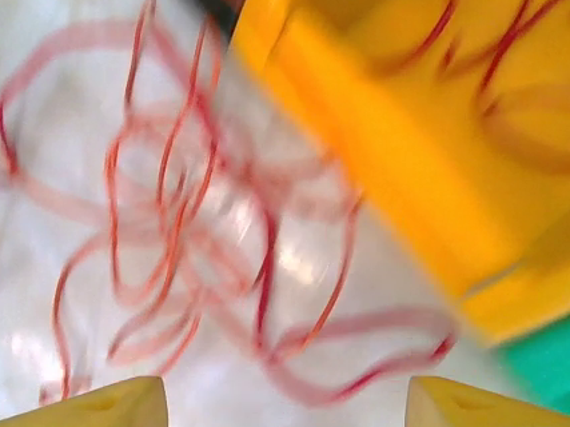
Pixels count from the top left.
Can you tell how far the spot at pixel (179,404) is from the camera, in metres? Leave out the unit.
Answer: 0.183
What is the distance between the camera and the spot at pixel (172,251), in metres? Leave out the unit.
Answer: 0.191
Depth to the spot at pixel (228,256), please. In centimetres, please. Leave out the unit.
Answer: 18.8
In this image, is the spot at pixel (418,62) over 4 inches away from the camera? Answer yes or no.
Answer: Yes.
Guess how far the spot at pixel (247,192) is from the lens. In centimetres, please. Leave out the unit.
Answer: 19.0
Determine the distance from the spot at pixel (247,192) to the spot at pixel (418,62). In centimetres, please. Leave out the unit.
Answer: 7.6
